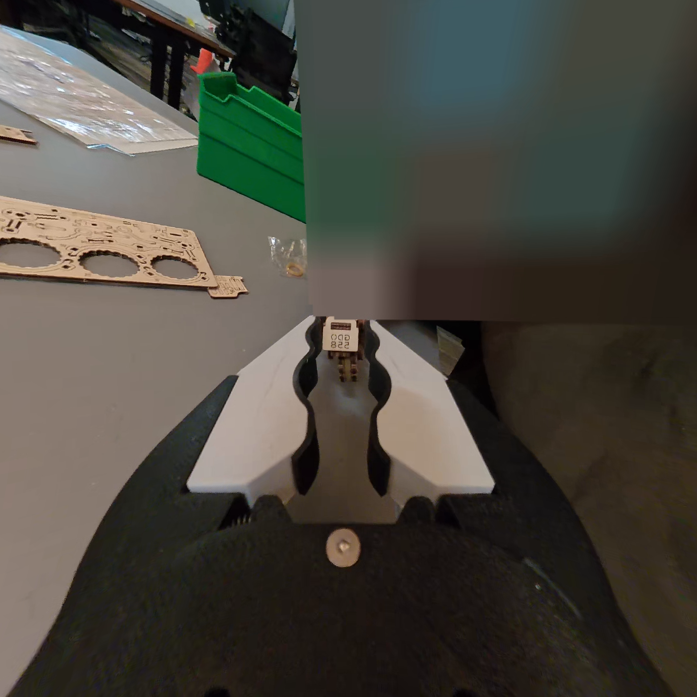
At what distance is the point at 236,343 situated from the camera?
0.218m

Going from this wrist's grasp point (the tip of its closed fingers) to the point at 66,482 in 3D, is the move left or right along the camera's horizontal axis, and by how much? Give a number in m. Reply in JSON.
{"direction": "left", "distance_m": 0.117}

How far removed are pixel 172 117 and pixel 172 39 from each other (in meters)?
2.373

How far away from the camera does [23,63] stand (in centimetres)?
36.8

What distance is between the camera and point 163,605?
0.143ft

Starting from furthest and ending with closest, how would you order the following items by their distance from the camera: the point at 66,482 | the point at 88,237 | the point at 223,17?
1. the point at 223,17
2. the point at 88,237
3. the point at 66,482

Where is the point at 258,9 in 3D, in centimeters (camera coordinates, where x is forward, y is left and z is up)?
(416.7, 128.0, 482.9)

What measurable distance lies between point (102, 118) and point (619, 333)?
582 millimetres

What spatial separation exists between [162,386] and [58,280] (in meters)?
0.100

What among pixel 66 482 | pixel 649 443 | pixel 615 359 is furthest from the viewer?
pixel 615 359

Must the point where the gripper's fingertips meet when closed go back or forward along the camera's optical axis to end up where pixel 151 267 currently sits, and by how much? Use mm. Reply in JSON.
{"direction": "forward", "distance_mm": 71}

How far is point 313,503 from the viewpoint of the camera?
164 millimetres

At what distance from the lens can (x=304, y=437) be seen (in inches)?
2.93

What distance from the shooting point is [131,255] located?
0.223 m

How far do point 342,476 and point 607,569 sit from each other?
0.444 feet

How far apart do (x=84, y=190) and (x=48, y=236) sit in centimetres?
9.1

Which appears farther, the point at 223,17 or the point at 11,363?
the point at 223,17

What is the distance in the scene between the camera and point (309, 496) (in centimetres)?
16.5

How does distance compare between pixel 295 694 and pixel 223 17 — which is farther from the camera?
pixel 223 17

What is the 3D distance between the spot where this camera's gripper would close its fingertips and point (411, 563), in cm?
11.6

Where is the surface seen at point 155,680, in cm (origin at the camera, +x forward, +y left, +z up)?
(3.7, 2.5, -4.2)

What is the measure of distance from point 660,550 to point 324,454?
0.533 feet

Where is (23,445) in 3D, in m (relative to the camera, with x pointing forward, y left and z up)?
(0.123, 0.137, -0.041)

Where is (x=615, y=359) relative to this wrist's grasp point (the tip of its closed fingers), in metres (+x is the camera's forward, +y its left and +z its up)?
(0.020, -0.158, -0.021)

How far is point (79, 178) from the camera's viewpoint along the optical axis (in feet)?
0.870

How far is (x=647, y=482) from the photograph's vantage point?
0.139 meters

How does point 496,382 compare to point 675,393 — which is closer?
point 675,393
